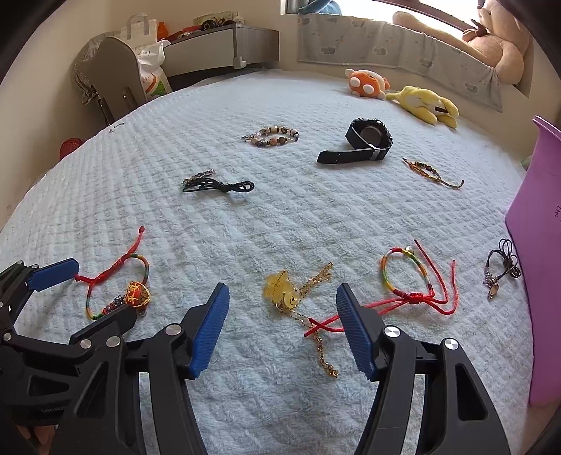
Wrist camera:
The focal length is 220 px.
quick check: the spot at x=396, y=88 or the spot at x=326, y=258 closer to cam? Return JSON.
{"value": "spot at x=326, y=258"}

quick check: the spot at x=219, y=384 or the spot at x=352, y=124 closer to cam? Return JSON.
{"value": "spot at x=219, y=384"}

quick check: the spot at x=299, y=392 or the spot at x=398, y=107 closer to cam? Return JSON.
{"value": "spot at x=299, y=392"}

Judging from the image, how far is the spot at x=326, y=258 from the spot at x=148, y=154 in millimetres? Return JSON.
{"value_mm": 304}

